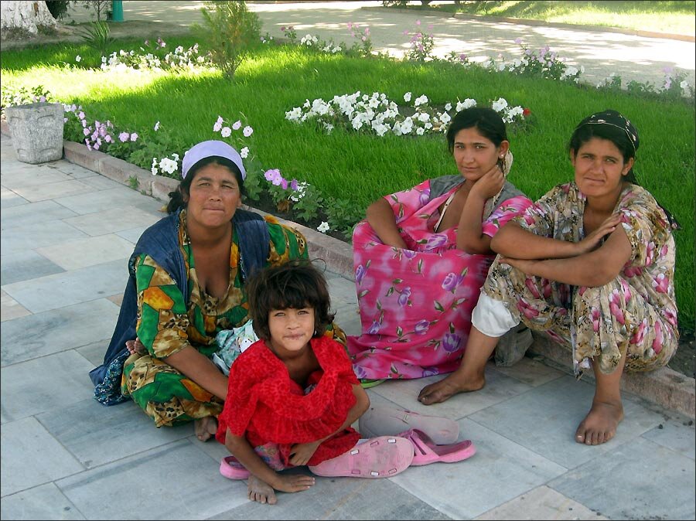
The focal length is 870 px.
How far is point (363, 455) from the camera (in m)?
2.936
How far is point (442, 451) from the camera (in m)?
3.027
